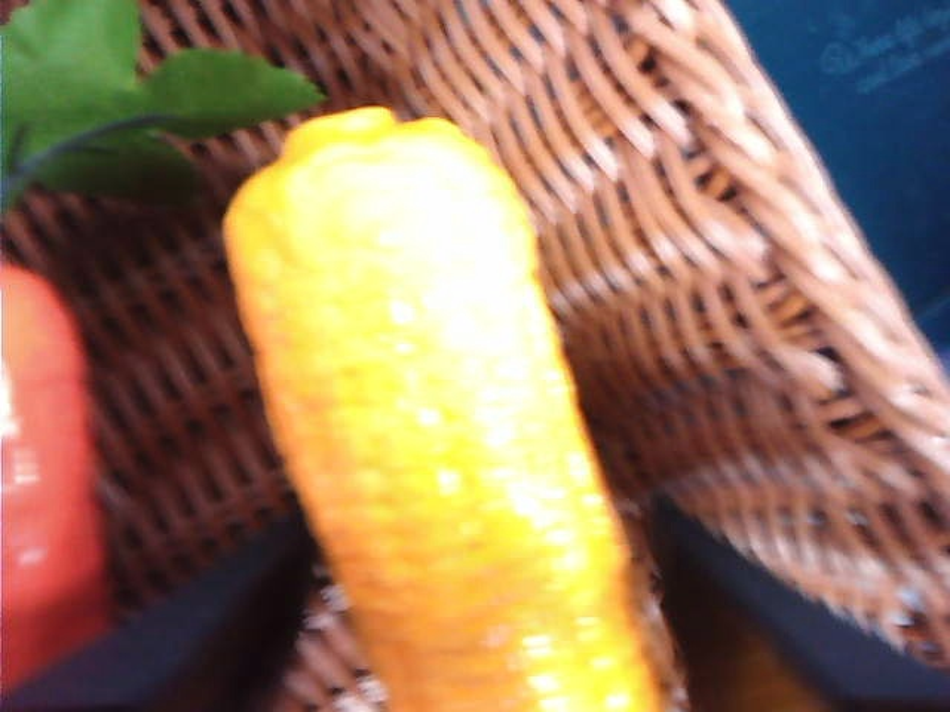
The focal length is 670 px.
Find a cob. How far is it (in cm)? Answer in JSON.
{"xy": [483, 519], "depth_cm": 9.2}
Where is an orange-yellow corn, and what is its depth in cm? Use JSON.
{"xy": [432, 447], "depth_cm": 9.0}
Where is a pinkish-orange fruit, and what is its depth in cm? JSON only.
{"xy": [37, 475], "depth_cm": 9.4}
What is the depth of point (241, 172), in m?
0.132
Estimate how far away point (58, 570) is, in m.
0.097
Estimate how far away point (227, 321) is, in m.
0.132
